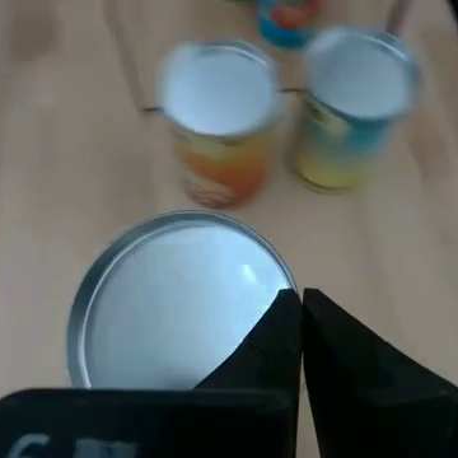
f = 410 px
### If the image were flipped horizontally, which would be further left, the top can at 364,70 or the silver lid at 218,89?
The top can

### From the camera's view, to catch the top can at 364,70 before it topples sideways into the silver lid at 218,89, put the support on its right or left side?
Left

